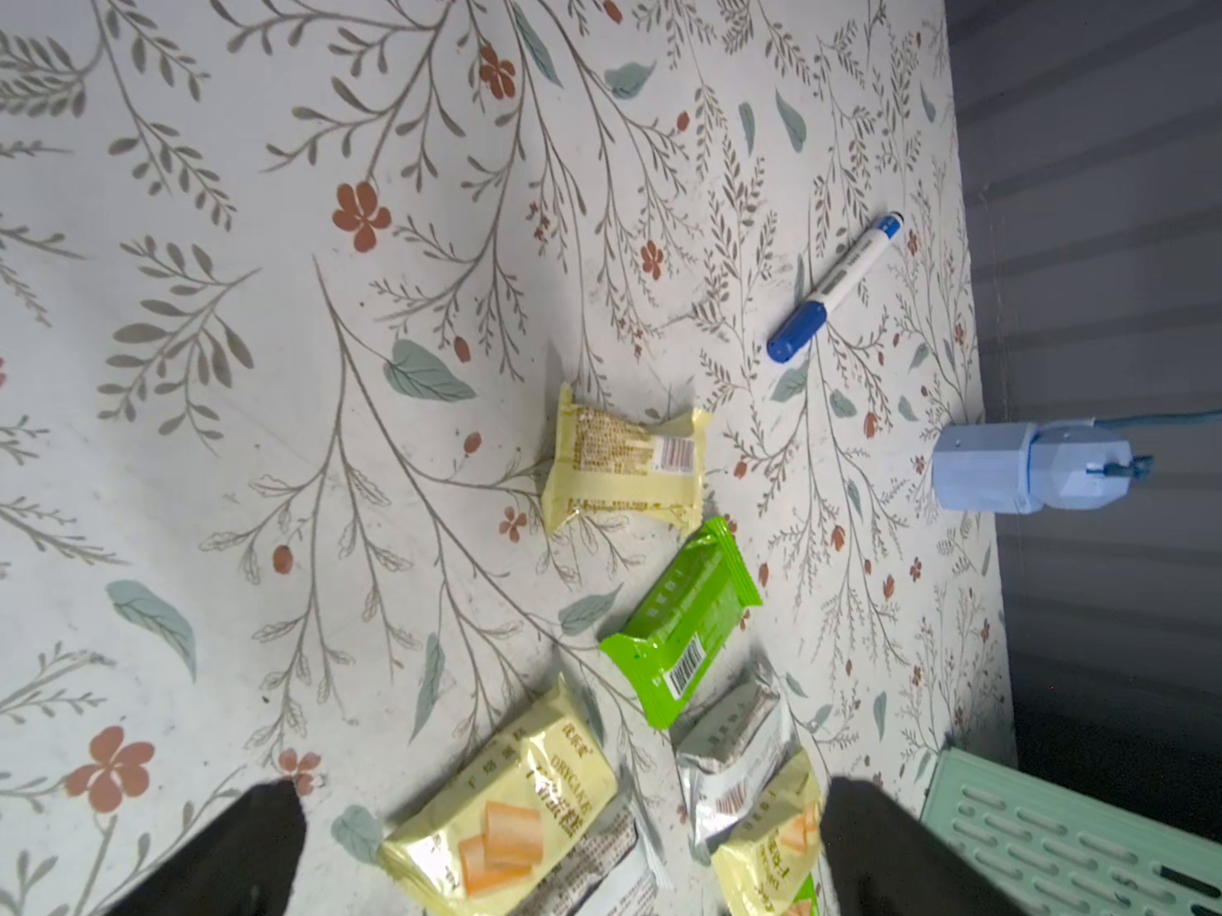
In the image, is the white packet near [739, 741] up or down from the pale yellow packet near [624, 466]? down
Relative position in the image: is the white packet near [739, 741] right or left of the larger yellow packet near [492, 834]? right
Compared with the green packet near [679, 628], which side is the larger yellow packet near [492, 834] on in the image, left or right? left
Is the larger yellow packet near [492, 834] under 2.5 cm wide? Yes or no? No
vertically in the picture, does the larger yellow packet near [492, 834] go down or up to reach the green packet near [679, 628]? up
